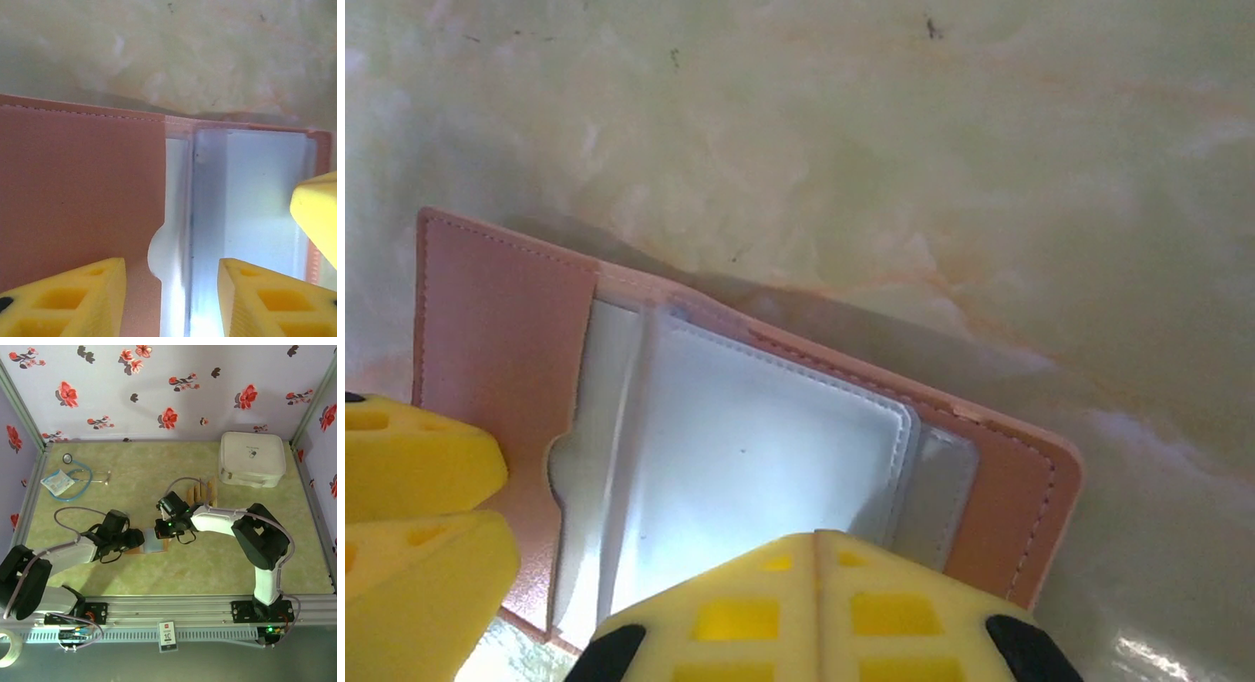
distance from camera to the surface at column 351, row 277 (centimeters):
18.4
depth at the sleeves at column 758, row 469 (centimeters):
10.6
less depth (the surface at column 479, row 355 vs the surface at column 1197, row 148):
surface at column 1197, row 148
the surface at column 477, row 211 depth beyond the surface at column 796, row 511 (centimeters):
4.5
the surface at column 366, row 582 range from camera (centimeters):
8.2
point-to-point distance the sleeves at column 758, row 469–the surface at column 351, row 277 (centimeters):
16.9
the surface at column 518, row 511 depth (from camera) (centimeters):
14.0
